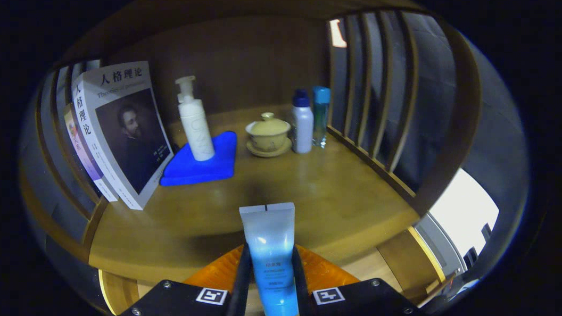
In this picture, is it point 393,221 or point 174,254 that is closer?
point 174,254

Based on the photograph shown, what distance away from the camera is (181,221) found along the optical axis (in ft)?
0.629

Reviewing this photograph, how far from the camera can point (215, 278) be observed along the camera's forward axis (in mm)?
73

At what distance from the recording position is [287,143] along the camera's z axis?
0.331 meters

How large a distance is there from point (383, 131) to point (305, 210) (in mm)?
199

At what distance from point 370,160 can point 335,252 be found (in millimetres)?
205

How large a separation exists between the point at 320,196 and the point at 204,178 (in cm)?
18.5

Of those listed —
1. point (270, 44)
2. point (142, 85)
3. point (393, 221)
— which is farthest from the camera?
point (270, 44)

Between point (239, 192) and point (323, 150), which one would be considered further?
point (323, 150)

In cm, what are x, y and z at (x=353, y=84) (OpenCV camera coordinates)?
(14.1, -16.8, 29.2)

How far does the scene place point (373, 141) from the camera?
11.02 inches

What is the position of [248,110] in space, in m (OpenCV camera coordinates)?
(-0.073, -0.127, 0.383)

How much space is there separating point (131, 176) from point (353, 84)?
0.426 metres

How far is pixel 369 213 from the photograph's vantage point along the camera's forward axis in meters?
0.199

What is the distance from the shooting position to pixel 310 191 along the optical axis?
0.244 meters

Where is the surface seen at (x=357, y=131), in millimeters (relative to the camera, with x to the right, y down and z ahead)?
(153, -63, 321)

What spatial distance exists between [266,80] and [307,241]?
36.0 cm

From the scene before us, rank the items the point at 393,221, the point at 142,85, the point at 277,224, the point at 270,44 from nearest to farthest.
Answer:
the point at 277,224
the point at 393,221
the point at 142,85
the point at 270,44

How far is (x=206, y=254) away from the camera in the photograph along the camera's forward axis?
0.498 feet

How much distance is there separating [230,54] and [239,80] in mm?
74

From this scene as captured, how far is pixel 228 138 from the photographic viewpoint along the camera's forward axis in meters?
0.366

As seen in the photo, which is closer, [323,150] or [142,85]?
[142,85]

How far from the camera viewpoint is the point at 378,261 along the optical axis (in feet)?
0.719
